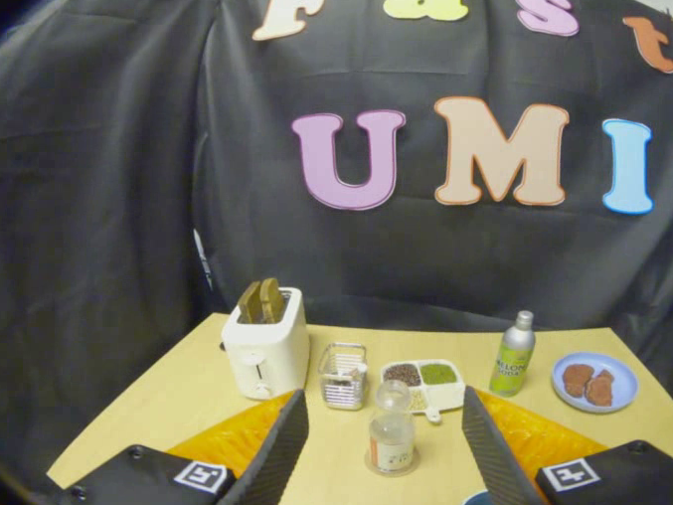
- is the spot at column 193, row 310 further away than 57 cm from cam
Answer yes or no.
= yes
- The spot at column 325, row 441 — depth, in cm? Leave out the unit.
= 42.8
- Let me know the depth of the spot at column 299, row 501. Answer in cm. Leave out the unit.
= 31.1
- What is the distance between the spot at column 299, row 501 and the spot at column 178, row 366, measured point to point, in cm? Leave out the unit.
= 44.5
